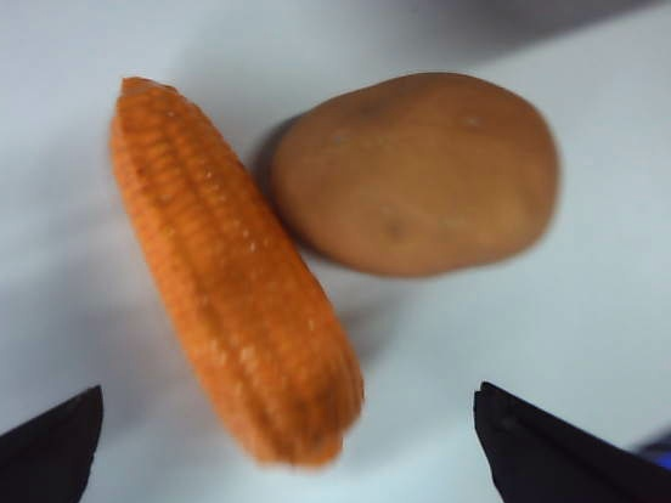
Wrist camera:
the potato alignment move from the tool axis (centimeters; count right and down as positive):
3, -5
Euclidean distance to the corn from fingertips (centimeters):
4
